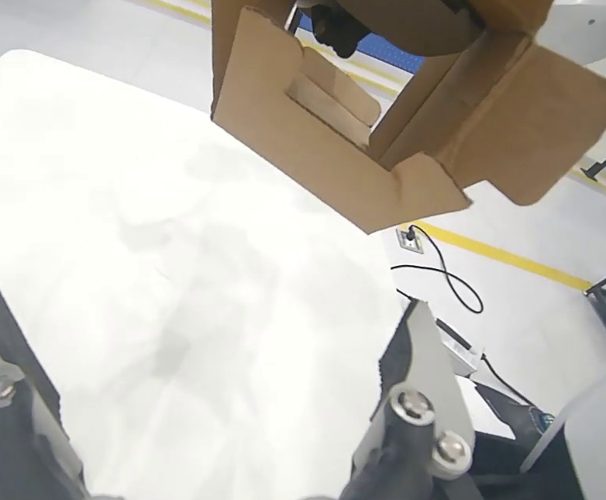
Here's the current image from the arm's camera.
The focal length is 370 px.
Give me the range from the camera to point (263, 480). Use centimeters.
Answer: Approximately 27.2 cm.
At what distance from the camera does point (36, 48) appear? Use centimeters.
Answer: Approximately 155.4 cm.
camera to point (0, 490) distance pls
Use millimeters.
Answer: Approximately 48 mm.
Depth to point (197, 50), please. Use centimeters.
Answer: Approximately 224.1 cm.
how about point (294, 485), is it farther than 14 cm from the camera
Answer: Yes.
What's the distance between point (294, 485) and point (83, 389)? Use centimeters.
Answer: Approximately 18.3 cm.
